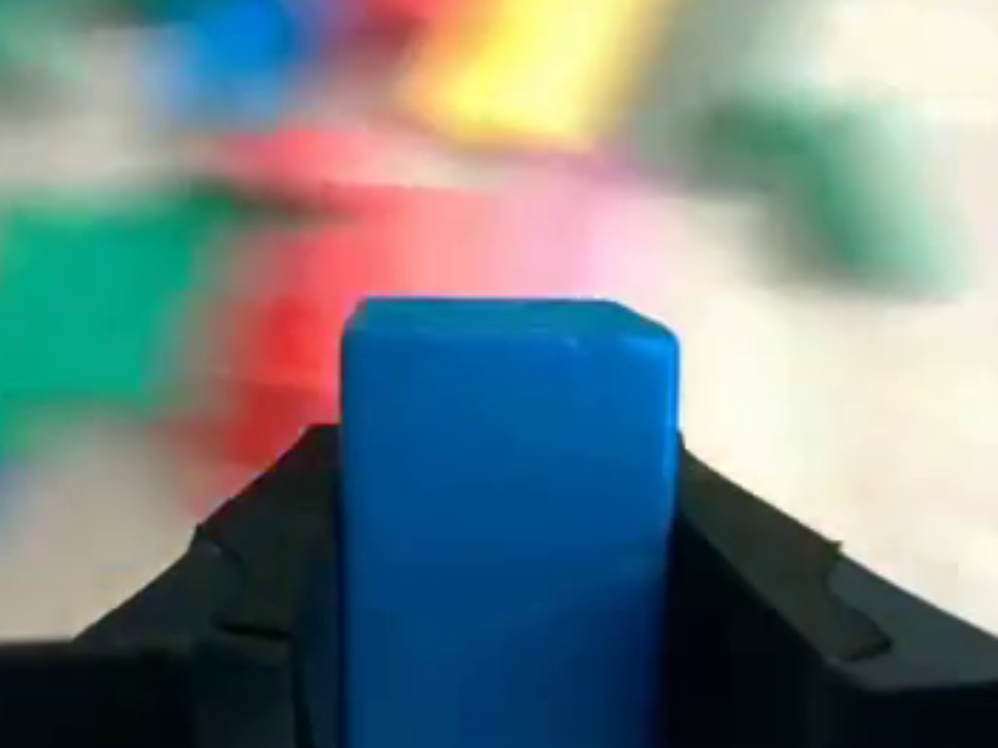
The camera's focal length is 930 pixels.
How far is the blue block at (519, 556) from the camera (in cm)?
7.8
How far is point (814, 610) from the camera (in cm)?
6.5
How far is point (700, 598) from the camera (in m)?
0.08
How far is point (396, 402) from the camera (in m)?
0.08
